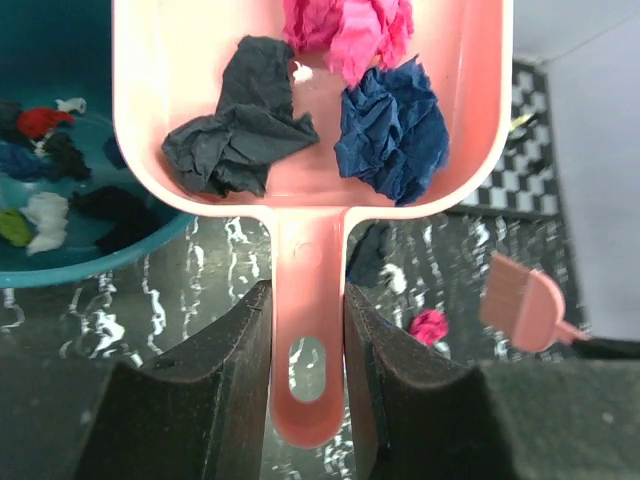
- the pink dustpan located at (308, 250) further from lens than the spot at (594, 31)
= No.
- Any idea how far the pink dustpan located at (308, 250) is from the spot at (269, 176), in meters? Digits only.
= 0.044
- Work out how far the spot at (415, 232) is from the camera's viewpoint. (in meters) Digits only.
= 0.639
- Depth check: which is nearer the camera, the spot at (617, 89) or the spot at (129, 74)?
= spot at (129, 74)
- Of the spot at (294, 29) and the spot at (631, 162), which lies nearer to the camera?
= spot at (294, 29)
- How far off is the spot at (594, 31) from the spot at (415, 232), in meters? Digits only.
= 0.553
